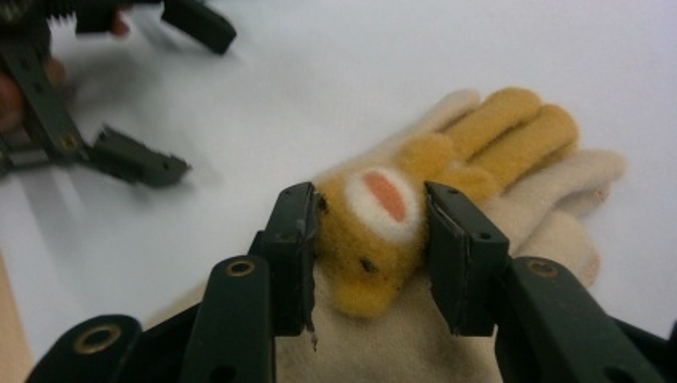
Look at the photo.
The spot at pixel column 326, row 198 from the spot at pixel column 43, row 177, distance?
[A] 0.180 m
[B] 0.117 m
A
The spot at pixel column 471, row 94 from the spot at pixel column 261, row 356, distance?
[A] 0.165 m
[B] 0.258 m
A
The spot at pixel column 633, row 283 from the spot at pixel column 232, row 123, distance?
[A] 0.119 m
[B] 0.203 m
B
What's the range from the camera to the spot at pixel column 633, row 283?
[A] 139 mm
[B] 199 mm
A
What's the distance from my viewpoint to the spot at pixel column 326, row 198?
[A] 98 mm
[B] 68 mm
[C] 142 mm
A
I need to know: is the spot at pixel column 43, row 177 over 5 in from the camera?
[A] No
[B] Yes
B
